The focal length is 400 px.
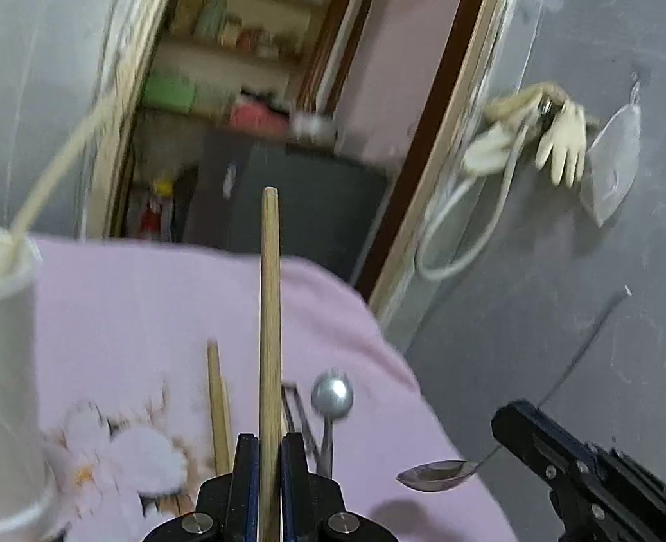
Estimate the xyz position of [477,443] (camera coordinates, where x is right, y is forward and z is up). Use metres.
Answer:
(0.353, 0.816, -0.381)

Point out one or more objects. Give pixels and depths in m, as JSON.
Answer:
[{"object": "wooden chopstick", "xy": [270, 328], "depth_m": 0.154}, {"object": "metal peeler", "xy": [292, 412], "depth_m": 0.270}, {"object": "pink cloth", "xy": [135, 322], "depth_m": 0.287}]

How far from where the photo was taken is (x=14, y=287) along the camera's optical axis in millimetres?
81

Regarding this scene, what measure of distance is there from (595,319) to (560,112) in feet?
1.38

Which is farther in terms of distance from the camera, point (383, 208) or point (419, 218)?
point (383, 208)

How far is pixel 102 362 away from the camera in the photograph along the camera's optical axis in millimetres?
231

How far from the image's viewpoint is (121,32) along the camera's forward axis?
0.52m

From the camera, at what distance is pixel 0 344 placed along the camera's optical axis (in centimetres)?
8.0

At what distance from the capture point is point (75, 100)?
20.90 inches

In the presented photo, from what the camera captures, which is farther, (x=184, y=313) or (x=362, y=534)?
(x=184, y=313)

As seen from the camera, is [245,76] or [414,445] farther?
[245,76]

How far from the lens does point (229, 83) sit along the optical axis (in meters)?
1.82

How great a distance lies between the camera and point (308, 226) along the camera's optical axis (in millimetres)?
1253

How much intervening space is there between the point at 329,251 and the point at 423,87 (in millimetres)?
672

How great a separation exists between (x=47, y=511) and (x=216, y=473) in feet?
0.33

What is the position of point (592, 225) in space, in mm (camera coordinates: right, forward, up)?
(533, 678, 116)

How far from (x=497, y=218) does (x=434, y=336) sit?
362mm

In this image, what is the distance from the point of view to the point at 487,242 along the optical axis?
91.9 centimetres
